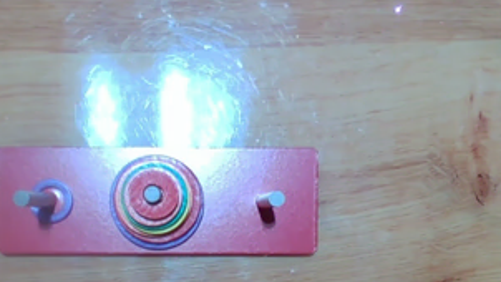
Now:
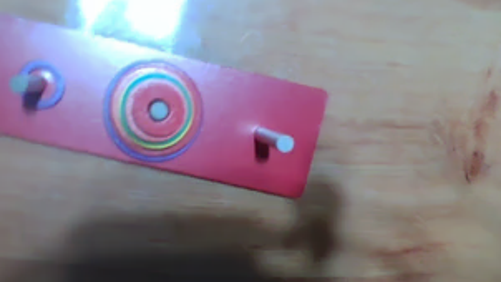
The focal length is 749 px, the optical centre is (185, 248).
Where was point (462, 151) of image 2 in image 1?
[466, 176]
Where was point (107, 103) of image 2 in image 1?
[112, 203]
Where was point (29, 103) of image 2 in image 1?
[43, 220]
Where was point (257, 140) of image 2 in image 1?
[260, 206]
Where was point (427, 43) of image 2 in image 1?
[403, 85]
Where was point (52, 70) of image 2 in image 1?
[59, 186]
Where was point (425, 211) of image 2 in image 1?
[446, 241]
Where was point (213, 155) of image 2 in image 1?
[223, 230]
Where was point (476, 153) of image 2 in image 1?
[481, 174]
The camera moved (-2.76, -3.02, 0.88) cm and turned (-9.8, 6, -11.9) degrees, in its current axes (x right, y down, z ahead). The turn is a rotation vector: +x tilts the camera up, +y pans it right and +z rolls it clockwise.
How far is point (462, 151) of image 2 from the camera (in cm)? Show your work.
Same point in image 1: (466, 176)
Lens distortion: small
With the camera's turn undone = (466, 176) rotated by (9.8, -6, 11.9) degrees = (407, 101)
Parallax in x = 407 - 462 = -55 px
Pixels from centre = 407 - 185 = 222 px
Depth = (focal length * move right - pixels from centre * move ahead) / parallax = (749 * (-2.76) - 222 * 0.88) / (-55) = (-2067.24 - 195.36) / (-55) = -2262.6 / (-55) = 41.1 cm
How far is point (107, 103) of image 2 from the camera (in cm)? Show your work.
Same point in image 1: (112, 203)
Lens distortion: small
With the camera's turn undone = (112, 203) rotated by (9.8, -6, 11.9) degrees = (54, 48)
Parallax in y = 48 - 103 = -55 px
Pixels from centre = 48 - 248 = -200 px
Depth = (focal length * move down - pixels from centre * move ahead) / parallax = (749 * (-3.02) - (-200) * 0.88) / (-55) = (-2261.98 - (-176)) / (-55) = -2085.98 / (-55) = 37.9 cm
